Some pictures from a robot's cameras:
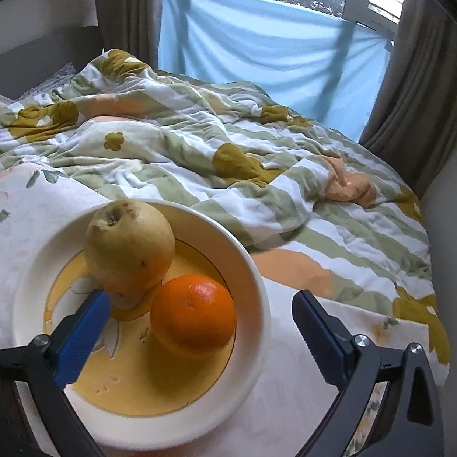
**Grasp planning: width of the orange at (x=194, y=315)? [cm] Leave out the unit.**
5.6

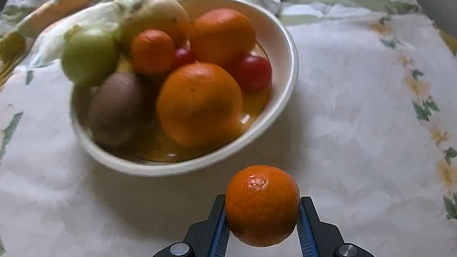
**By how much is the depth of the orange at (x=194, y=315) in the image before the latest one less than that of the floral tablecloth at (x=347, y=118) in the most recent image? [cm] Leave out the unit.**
7.9

